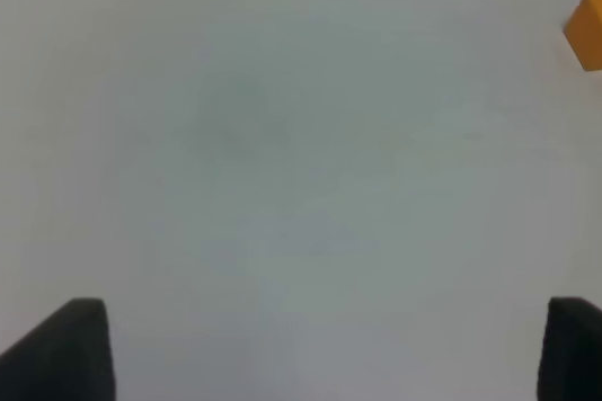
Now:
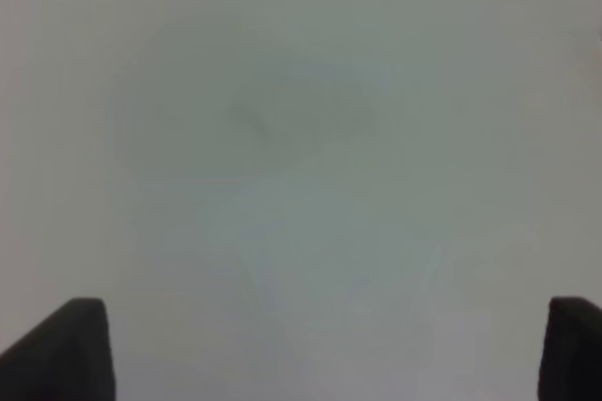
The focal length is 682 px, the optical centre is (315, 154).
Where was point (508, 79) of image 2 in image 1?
[474, 77]
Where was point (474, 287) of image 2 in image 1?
[453, 288]
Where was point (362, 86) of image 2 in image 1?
[331, 93]
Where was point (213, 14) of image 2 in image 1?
[177, 28]
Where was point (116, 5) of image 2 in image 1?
[78, 24]
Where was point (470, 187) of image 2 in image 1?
[444, 188]
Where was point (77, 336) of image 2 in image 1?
on the gripper
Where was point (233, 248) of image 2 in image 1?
[214, 267]
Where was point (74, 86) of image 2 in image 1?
[42, 111]
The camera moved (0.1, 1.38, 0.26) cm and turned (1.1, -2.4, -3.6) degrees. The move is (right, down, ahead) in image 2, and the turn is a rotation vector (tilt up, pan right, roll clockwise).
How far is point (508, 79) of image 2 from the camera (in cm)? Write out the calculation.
In image 1: (474, 77)
Lens distortion: small
Corrected for the turn = (474, 77) rotated by (-1.1, 2.4, 3.6) degrees = (508, 101)
Shift in y = 101 - 79 = 22 px
Pixels from centre = 101 - 154 = -53 px
Depth = (focal length · move down - pixels from centre · move ahead) / shift = (682 · 1.38 - (-53) · 0.26) / 22 = (941.16 - (-13.78)) / 22 = 954.94 / 22 = 43.4 cm
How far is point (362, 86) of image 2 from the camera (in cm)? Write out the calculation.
In image 1: (331, 93)
Lens distortion: small
Corrected for the turn = (331, 93) rotated by (-1.1, 2.4, 3.6) degrees = (363, 108)
Shift in y = 108 - 86 = 22 px
Pixels from centre = 108 - 154 = -46 px
Depth = (focal length · move down - pixels from centre · move ahead) / shift = (682 · 1.38 - (-46) · 0.26) / 22 = (941.16 - (-11.96)) / 22 = 953.12 / 22 = 43.3 cm
